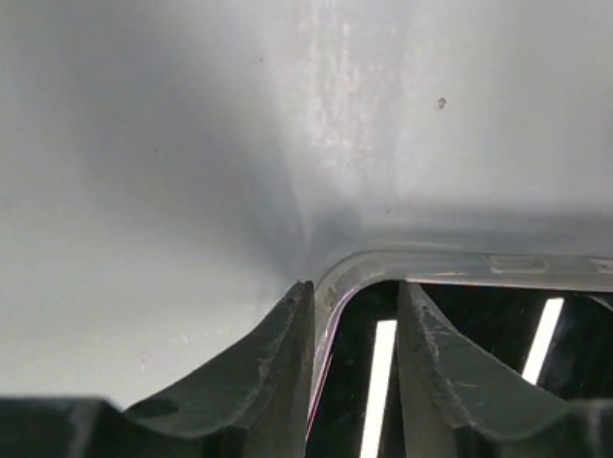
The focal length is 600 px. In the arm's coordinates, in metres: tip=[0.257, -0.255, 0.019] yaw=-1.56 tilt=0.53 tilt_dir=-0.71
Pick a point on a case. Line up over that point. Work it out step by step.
Case: at (526, 266)
Spot straight below the gripper: (352, 288)
Offset right in the image ≈ 0.053 m
Offset up in the image ≈ -0.007 m (measured in the arm's xy plane; from this camera angle, the point appears above the landing spot)
Image right, in the arm's axes = (cos(yaw), sin(yaw)) = (cos(-1.56), sin(-1.56)) = (0.011, -1.000)
Image up, in the arm's axes = (-sin(yaw), cos(yaw)) = (1.000, 0.011)
Move = offset right × image right + offset up × image up = 0.053 × (0.011, -1.000) + (-0.007) × (1.000, 0.011) = (-0.006, -0.053) m
Target = tip + move = (0.257, -0.255) + (-0.006, -0.053) = (0.251, -0.308) m
Length of the move = √((-0.006)² + (-0.053)²) = 0.053 m
Lined up before moving (within 0.02 m)? 0.053 ≥ 0.02, so no
